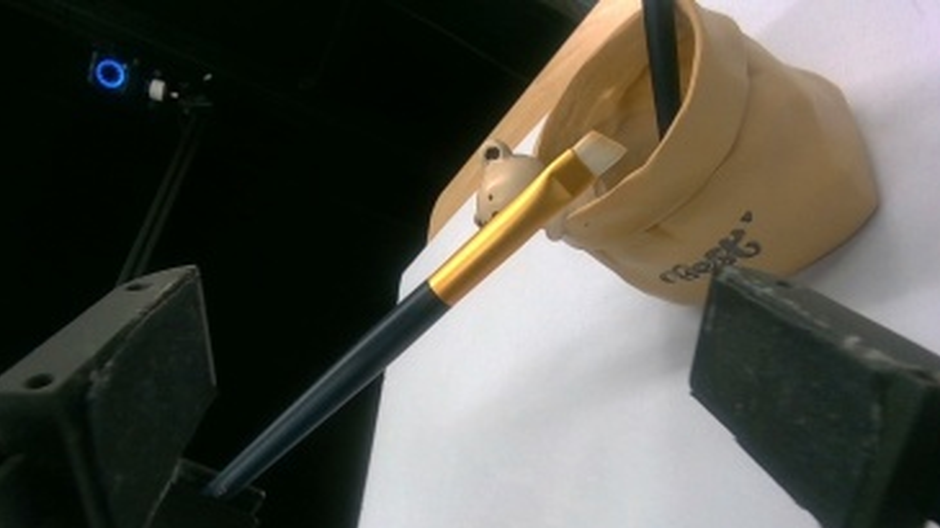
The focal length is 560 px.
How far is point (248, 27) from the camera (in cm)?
129.8
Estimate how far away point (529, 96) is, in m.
0.486
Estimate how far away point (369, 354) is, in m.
0.119
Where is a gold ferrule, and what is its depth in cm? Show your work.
Position in the image: (557, 186)
Edge pixels: (438, 293), (582, 163)
Apparent span = sqrt((582 - 438)**2 + (293 - 163)**2) = 194 px
True span ~ 3.6 cm
Distance = focal length * true span / apparent span = 560 * 3.6 / 194 = 10.4 cm
